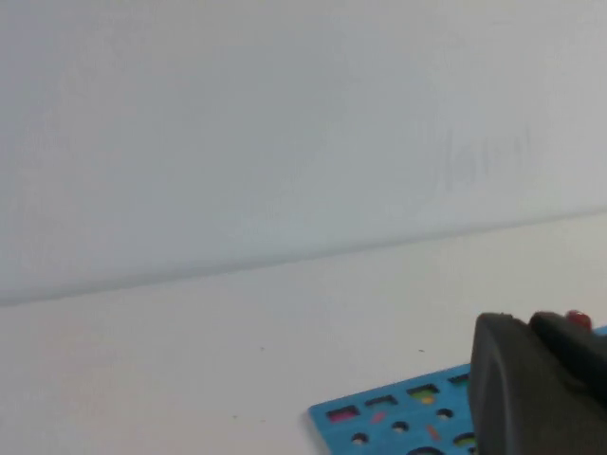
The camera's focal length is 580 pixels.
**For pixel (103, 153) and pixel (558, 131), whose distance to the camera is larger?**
pixel (558, 131)

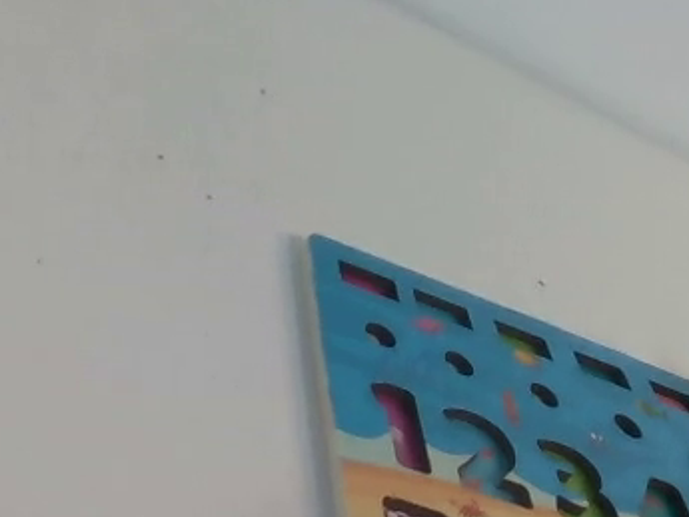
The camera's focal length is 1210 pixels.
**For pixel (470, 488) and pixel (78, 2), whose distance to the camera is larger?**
pixel (78, 2)

